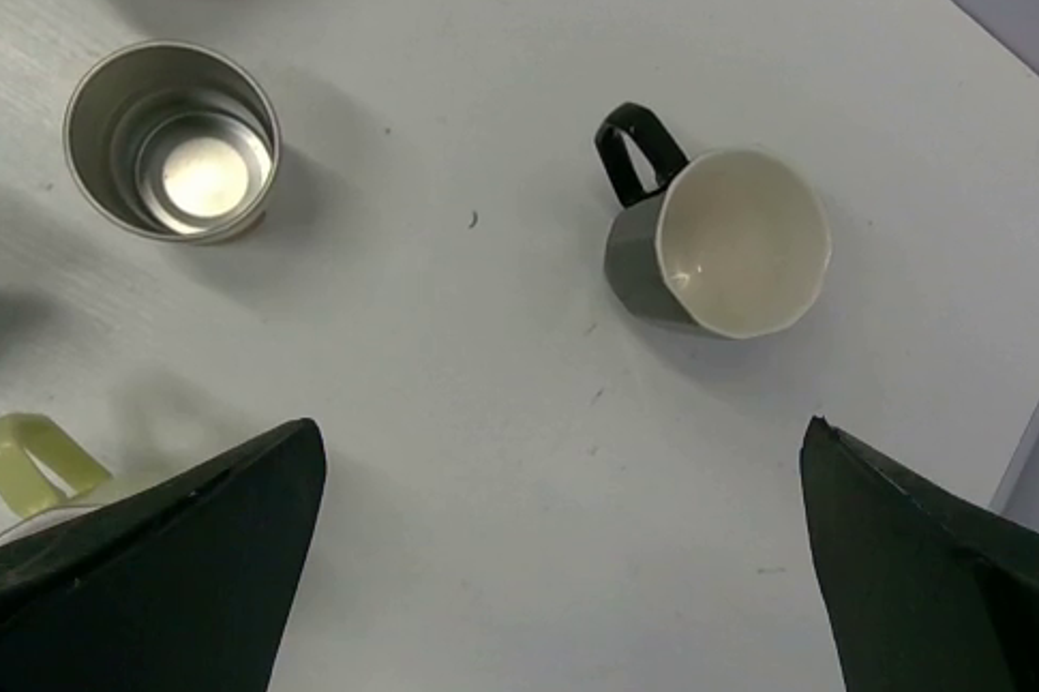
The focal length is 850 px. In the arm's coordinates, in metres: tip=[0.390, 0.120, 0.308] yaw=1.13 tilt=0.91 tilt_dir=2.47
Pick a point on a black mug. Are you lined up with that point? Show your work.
Black mug: pixel (716, 253)
Going straight down, the gripper lands at: (419, 374)
Offset right in the image ≈ 0.121 m
Offset up in the image ≈ 0.055 m
Image right, in the arm's axes = (cos(yaw), sin(yaw)) = (cos(1.13), sin(1.13)) = (0.427, 0.904)
Image up, in the arm's axes = (-sin(yaw), cos(yaw)) = (-0.904, 0.427)
Move = offset right · image right + offset up · image up = 0.121 · (0.427, 0.904) + 0.055 · (-0.904, 0.427) = (0.002, 0.133) m
New position = tip + move = (0.390, 0.120) + (0.002, 0.133) = (0.392, 0.253) m
Length of the move = √(0.002² + 0.133²) = 0.133 m
Lined up (within 0.02 m)? 0.133 ≥ 0.02, so no
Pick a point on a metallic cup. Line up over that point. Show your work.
Metallic cup: pixel (170, 131)
Going straight down, the gripper lands at: (419, 374)
Offset right in the image ≈ -0.116 m
Offset up in the image ≈ 0.115 m
Image right, in the arm's axes = (cos(yaw), sin(yaw)) = (cos(1.13), sin(1.13)) = (0.427, 0.904)
Image up, in the arm's axes = (-sin(yaw), cos(yaw)) = (-0.904, 0.427)
Move = offset right · image right + offset up · image up = -0.116 · (0.427, 0.904) + 0.115 · (-0.904, 0.427) = (-0.153, -0.056) m
New position = tip + move = (0.390, 0.120) + (-0.153, -0.056) = (0.237, 0.064) m
Length of the move = √((-0.153)² + (-0.056)²) = 0.163 m
Lined up before moving (within 0.02 m)? 0.163 ≥ 0.02, so no
